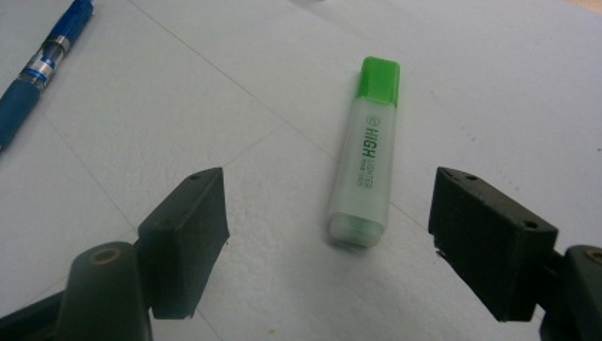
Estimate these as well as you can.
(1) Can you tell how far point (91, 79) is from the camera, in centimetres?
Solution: 18.3 centimetres
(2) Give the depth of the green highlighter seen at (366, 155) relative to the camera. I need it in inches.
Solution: 5.9 inches
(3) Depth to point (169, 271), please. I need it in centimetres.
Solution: 6.7 centimetres
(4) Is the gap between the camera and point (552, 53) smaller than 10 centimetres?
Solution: nope
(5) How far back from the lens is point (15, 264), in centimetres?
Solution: 12.2 centimetres
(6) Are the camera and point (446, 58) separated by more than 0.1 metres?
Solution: yep
